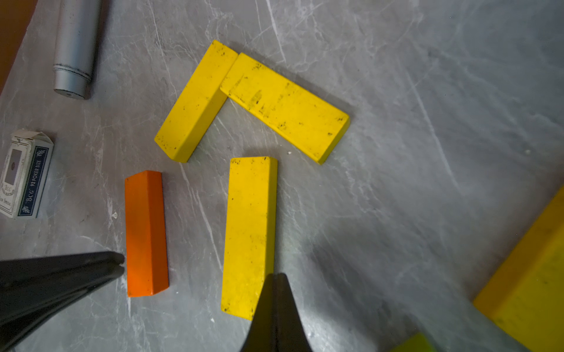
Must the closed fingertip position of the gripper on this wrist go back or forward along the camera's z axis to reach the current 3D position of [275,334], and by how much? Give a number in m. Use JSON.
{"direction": "back", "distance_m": 0.031}

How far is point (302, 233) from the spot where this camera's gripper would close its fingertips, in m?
0.036

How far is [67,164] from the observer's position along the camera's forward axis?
23.7 centimetres

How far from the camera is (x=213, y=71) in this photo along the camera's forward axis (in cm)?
14.9

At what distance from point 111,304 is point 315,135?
0.227m

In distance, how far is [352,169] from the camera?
0.118 m

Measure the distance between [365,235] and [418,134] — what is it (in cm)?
5.9

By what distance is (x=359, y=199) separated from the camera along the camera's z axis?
11.4 cm

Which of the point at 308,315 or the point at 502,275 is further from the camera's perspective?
the point at 308,315

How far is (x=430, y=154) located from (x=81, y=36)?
353 millimetres

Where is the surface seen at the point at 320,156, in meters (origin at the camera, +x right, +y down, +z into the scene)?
(0.025, -0.008, 0.112)

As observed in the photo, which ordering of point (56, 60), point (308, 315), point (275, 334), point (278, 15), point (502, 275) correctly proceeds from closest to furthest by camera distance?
point (275, 334) → point (502, 275) → point (308, 315) → point (278, 15) → point (56, 60)

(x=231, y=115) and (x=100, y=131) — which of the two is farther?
(x=100, y=131)

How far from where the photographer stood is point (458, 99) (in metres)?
0.103

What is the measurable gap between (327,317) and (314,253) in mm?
33

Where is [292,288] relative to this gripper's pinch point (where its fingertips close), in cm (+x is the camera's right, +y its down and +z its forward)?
(0.9, 1.6, 2.7)

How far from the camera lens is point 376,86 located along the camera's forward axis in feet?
0.391

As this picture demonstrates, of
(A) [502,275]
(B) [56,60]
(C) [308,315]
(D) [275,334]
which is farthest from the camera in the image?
(B) [56,60]

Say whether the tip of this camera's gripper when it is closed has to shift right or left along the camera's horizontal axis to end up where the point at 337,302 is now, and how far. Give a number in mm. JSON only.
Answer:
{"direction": "right", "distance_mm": 34}

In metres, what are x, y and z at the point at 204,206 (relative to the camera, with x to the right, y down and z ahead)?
(-0.056, 0.025, 0.154)

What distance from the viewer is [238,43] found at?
0.533 feet

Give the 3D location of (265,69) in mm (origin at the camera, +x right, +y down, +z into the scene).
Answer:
(-7, -64, 132)

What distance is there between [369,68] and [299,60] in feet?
0.155

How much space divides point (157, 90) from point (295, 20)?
140 mm

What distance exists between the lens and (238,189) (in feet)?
0.422

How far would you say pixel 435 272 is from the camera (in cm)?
9.8

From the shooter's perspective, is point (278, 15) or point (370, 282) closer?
point (370, 282)
